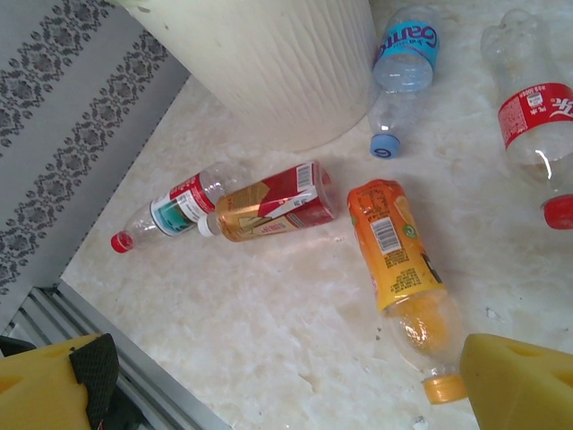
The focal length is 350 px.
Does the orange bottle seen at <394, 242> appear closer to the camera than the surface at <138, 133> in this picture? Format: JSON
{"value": true}
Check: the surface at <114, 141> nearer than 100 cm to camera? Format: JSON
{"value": true}
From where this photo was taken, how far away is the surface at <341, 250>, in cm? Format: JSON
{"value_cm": 40.7}
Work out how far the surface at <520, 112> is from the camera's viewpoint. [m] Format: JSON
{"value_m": 0.314}
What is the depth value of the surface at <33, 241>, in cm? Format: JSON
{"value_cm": 66.1}
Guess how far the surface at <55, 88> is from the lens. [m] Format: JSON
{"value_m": 0.630}
